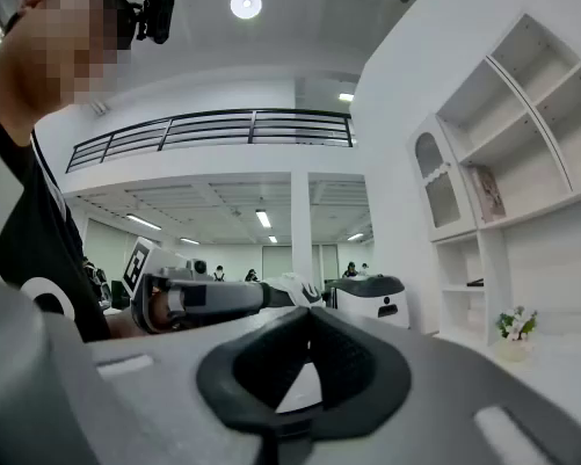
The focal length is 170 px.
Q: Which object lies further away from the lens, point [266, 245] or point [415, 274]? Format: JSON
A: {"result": "point [266, 245]"}
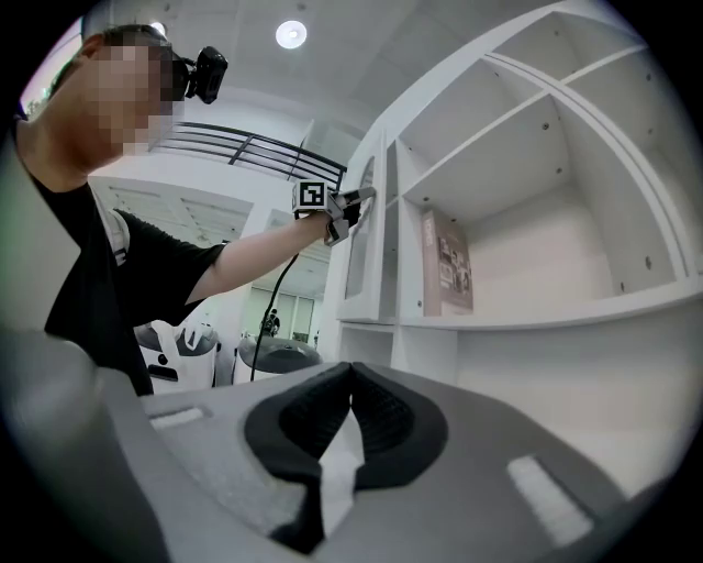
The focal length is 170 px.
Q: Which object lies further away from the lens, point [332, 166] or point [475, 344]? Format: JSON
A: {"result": "point [332, 166]"}
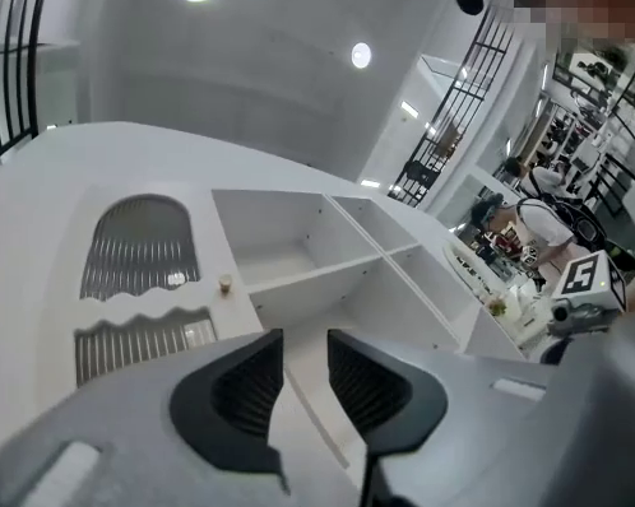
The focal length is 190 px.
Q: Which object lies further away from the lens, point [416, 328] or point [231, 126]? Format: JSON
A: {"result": "point [231, 126]"}
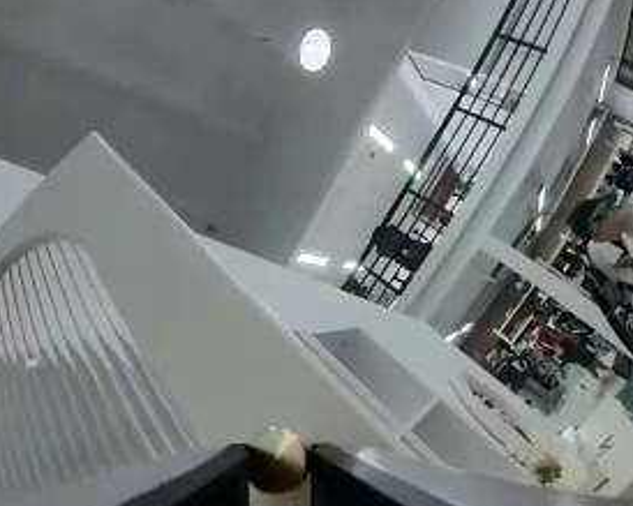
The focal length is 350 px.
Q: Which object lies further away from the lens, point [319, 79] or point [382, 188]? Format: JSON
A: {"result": "point [382, 188]"}
